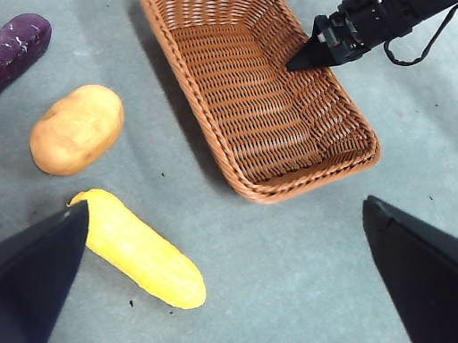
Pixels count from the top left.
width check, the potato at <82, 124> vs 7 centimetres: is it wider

no

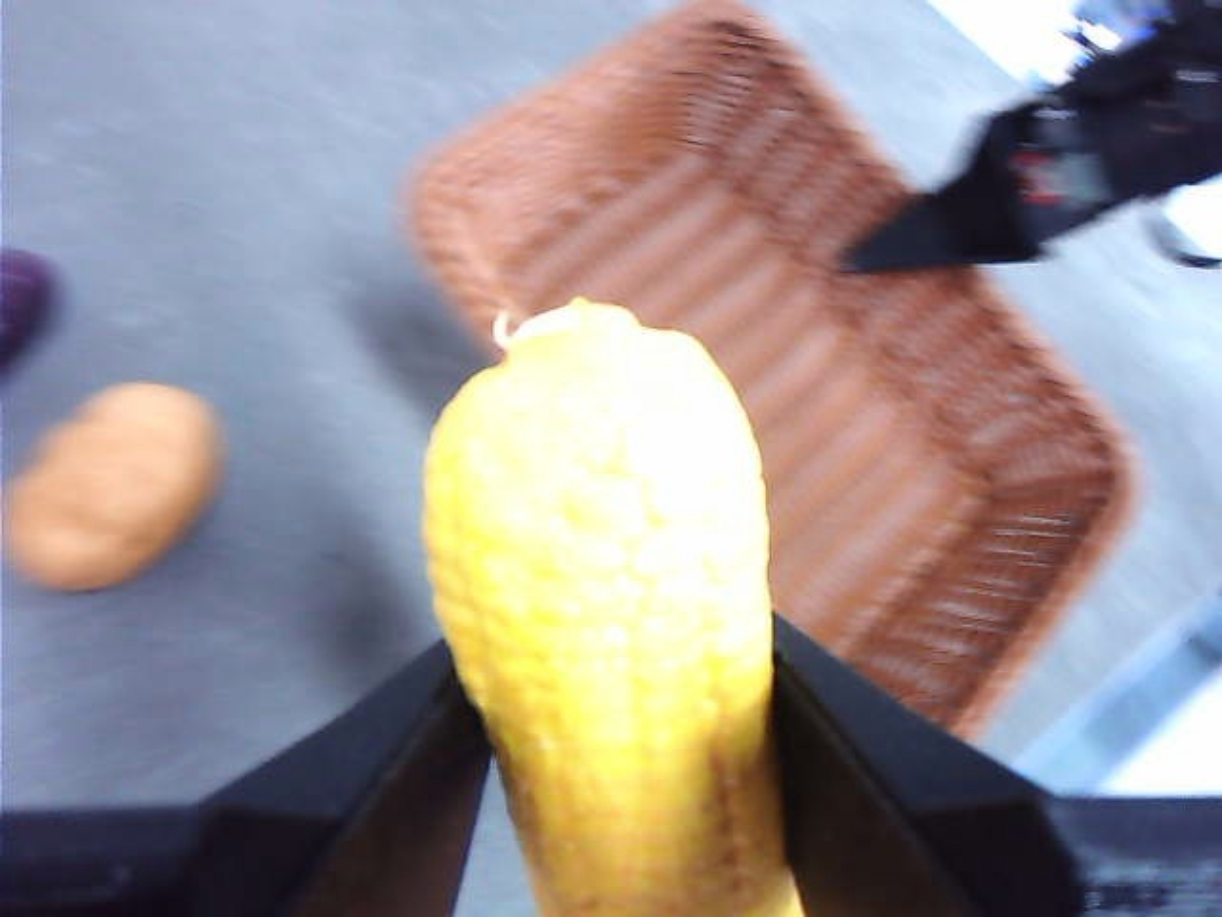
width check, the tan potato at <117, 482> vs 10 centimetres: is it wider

no

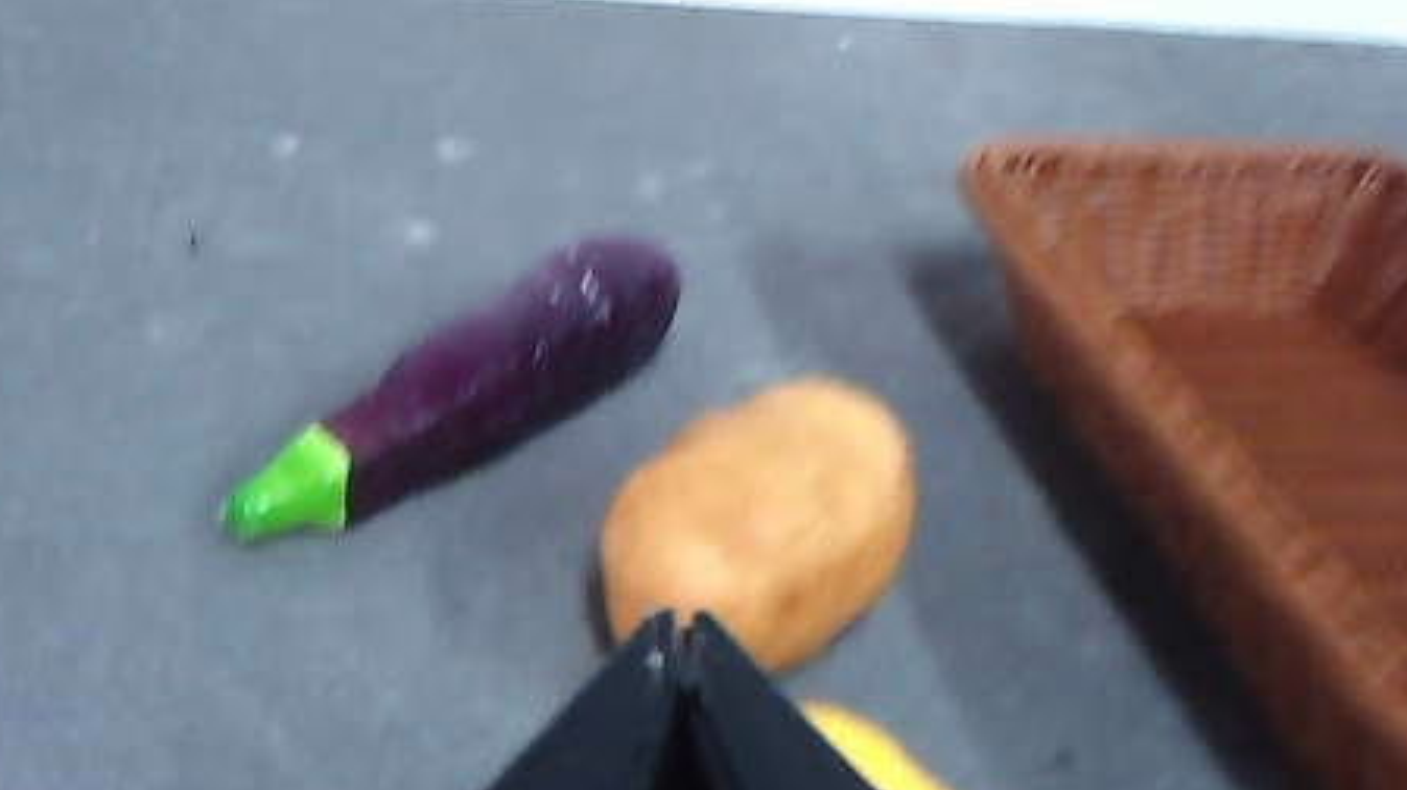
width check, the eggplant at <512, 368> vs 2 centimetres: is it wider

yes

